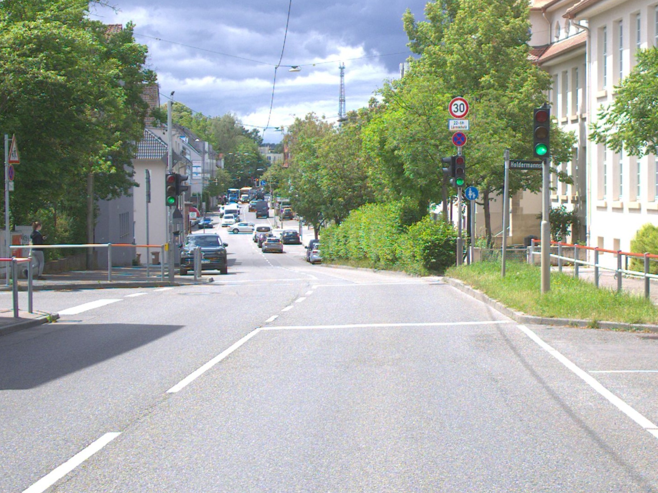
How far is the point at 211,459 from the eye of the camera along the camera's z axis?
416 inches

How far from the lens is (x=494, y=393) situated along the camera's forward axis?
14930mm

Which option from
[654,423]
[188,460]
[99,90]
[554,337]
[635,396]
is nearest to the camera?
[188,460]

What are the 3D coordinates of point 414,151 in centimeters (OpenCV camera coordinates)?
(270, -301, 4954)

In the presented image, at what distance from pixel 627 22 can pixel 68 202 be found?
21.1m

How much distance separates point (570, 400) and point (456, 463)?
409 cm

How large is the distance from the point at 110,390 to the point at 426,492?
22.8 ft

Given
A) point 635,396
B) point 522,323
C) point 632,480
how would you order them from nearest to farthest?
point 632,480, point 635,396, point 522,323

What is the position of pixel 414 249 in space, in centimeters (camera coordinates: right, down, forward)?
(295, 12, 5368)

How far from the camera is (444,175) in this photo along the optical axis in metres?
47.8

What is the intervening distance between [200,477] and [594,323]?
13.9 metres

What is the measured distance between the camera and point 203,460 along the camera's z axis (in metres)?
10.6

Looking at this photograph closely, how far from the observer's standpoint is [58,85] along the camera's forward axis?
1877 inches

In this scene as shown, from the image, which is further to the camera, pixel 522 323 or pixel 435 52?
pixel 435 52

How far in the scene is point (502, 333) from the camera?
22.8m

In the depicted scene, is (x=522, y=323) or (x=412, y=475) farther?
(x=522, y=323)

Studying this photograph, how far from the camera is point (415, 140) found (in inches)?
1858

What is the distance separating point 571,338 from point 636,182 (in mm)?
34731

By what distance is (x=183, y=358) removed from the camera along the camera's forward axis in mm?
19675

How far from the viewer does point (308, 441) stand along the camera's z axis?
1153 cm

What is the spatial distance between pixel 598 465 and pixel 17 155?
121 ft

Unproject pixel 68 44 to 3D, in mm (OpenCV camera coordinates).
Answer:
(-7501, -5799, 45077)

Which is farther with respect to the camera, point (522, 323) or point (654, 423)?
point (522, 323)
